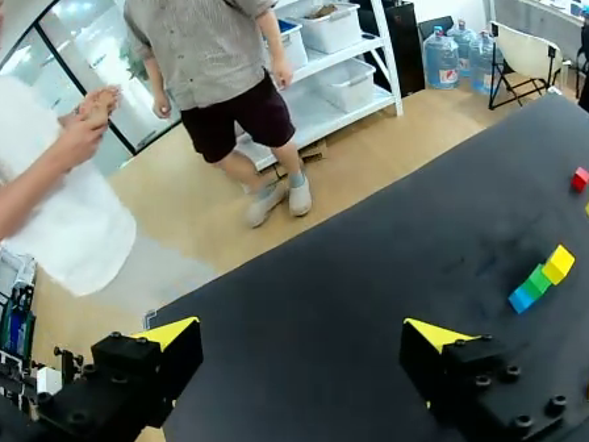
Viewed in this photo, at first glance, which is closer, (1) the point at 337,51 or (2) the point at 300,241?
(2) the point at 300,241

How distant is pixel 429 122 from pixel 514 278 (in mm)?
1519

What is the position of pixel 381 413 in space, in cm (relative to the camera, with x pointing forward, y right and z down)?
(27.3, 10.8, 24.2)

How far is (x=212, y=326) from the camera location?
0.429m

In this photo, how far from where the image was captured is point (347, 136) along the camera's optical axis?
1.702m

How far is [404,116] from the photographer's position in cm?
164.0

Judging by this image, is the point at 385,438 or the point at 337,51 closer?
the point at 385,438

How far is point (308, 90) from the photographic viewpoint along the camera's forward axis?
1.825 metres

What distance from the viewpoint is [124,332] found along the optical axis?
1.419 m

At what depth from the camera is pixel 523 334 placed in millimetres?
249

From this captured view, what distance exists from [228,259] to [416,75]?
176.4cm

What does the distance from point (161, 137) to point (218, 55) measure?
2.480 meters

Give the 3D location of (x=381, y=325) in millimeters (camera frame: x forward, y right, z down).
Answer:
(343, 118, 142)

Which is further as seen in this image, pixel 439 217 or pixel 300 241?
pixel 300 241

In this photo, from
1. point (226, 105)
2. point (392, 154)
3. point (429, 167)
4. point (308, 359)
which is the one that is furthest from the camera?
point (392, 154)

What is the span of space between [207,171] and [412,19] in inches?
72.58

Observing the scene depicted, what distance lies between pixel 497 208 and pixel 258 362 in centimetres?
45.0

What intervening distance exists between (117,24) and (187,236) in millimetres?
2208

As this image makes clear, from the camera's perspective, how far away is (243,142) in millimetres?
1503

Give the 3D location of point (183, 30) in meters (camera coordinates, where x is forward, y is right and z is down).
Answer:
(0.650, -0.343, -0.581)

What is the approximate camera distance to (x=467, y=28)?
1405mm

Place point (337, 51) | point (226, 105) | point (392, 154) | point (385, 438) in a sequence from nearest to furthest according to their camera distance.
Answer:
point (385, 438) < point (226, 105) < point (337, 51) < point (392, 154)

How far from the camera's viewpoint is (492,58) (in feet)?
4.042
